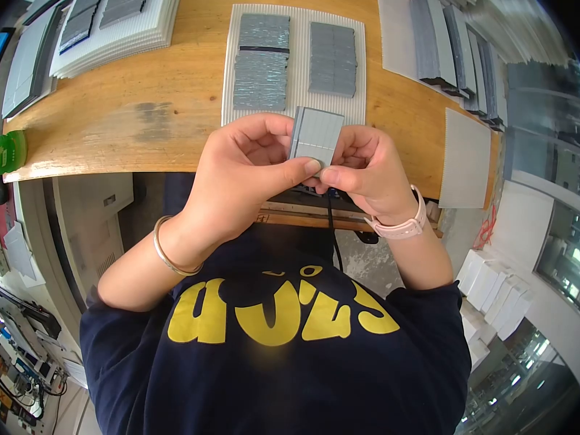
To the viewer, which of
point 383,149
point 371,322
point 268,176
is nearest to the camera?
point 268,176

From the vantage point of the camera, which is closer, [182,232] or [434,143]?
[182,232]

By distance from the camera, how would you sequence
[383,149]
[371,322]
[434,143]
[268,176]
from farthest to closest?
[434,143]
[371,322]
[383,149]
[268,176]

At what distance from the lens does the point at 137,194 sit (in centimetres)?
83.0

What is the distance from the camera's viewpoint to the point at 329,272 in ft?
0.842

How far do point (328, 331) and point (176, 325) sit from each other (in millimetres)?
141

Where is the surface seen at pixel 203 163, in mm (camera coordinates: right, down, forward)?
(-62, -40, 148)

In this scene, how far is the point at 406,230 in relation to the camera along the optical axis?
20.4cm

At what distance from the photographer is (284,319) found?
19.5 centimetres

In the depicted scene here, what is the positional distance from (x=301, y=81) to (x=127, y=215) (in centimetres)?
99.6

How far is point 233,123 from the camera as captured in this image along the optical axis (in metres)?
0.143

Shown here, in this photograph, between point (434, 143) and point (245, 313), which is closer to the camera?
point (245, 313)

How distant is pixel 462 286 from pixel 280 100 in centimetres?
208.1

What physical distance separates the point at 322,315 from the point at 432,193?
243 mm

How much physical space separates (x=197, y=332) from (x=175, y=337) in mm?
22

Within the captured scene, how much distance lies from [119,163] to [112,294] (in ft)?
0.491

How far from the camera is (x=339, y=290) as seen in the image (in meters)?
0.224

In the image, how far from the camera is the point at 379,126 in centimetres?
23.8

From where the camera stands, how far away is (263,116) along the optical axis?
0.146 metres

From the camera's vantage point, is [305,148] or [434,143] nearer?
[305,148]

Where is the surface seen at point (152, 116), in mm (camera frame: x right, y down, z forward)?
(-147, -111, 188)

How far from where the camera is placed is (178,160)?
21.2 cm

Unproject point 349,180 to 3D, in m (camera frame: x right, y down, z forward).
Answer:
(0.044, -0.027, 0.157)
